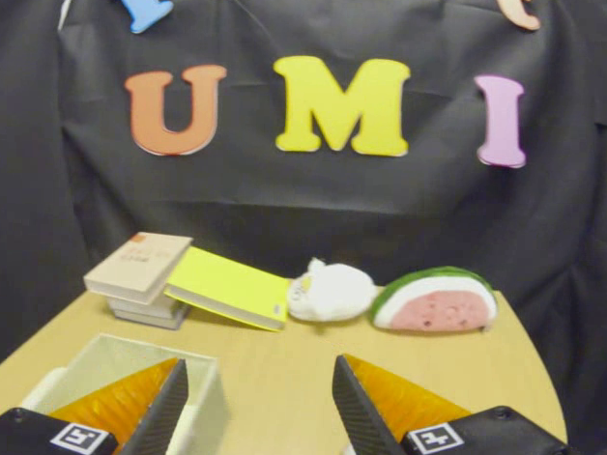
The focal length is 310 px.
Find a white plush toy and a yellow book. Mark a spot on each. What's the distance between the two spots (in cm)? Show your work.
White plush toy: pixel (330, 290), depth ≈ 60.5 cm
Yellow book: pixel (229, 288), depth ≈ 62.9 cm
Gap in the image plane ≈ 20.2 cm
Depth gap = 62.9 - 60.5 = 2.4 cm
Total distance = √(gap in the image plane² + depth gap²) = √(20.2² + 2.4²) = 20.3 cm
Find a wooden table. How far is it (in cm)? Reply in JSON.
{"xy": [274, 419], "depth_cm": 40.1}
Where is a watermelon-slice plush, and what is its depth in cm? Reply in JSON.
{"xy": [436, 301], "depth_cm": 55.5}
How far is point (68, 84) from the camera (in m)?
0.774
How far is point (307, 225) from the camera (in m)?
0.823
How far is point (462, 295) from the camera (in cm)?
53.3
